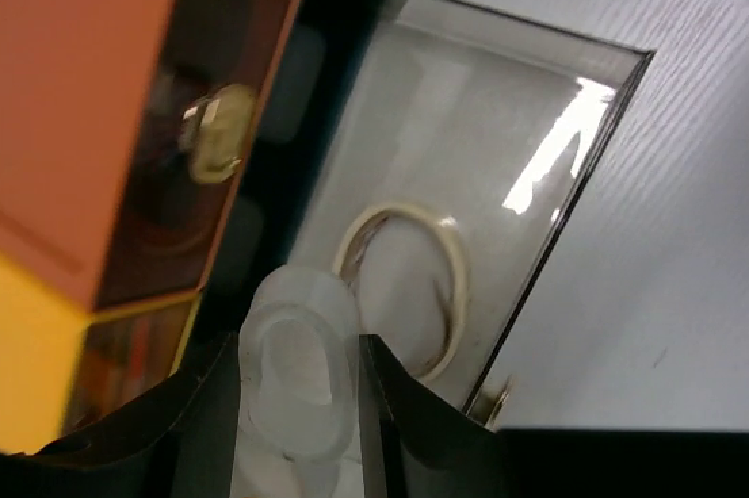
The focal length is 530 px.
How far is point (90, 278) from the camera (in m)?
0.20
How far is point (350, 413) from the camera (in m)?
0.16
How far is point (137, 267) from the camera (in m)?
0.22
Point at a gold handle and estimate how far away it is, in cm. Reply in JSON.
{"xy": [217, 121], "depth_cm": 20.4}
